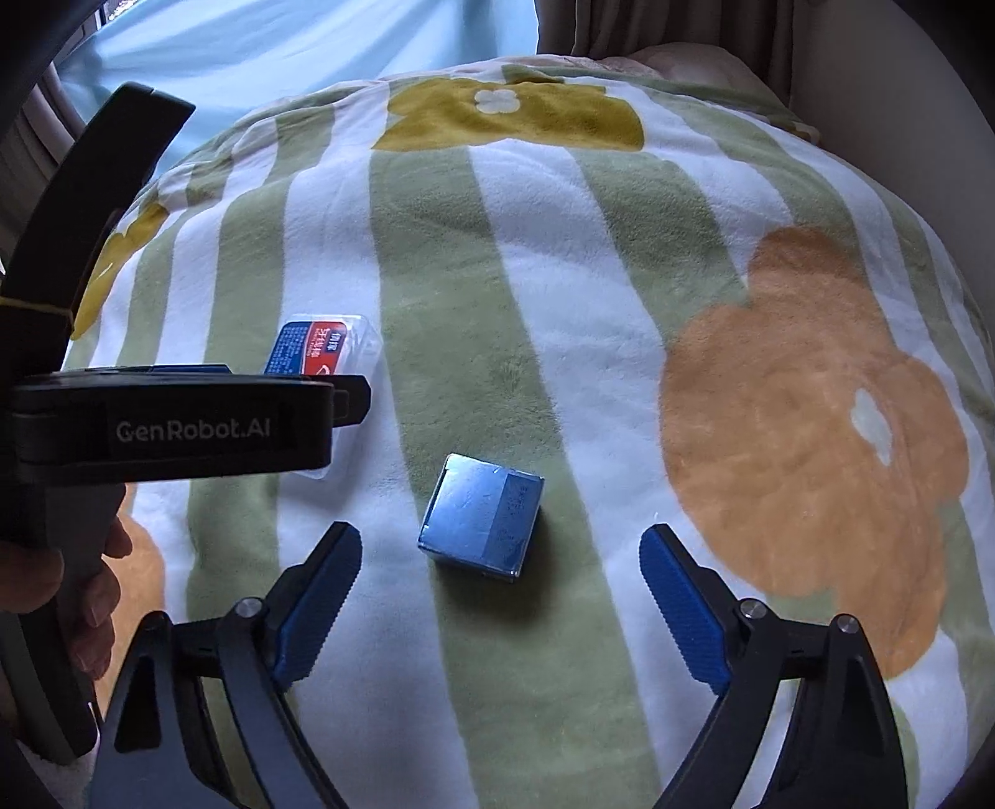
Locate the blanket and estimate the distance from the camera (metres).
(622, 248), 0.194 m
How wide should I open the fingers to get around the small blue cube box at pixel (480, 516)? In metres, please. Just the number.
0.038
